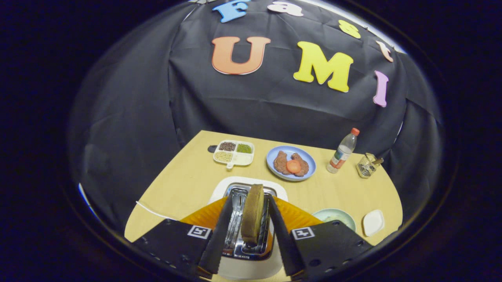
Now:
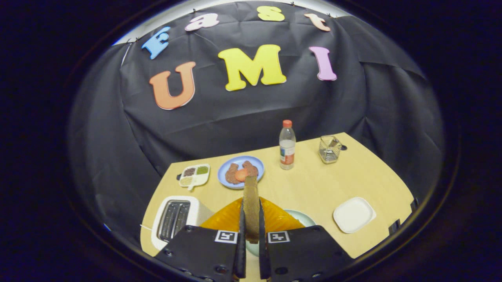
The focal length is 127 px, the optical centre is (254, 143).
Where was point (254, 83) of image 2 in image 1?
[321, 82]
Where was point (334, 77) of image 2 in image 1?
[384, 105]
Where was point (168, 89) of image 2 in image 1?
[231, 54]
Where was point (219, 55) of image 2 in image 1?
[298, 43]
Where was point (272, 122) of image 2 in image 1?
[321, 124]
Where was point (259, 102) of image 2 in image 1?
[318, 101]
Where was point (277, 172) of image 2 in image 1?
[323, 173]
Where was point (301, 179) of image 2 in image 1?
[342, 185]
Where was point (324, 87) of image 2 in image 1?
[374, 110]
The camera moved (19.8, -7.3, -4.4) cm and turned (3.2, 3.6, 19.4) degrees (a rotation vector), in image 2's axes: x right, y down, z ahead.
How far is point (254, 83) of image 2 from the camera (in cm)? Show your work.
Same point in image 1: (321, 82)
Lens distortion: too large to triangulate
Estimated depth ≈ 63.6 cm
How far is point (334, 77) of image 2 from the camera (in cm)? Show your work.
Same point in image 1: (384, 105)
Lens distortion: too large to triangulate
Estimated depth ≈ 60.5 cm
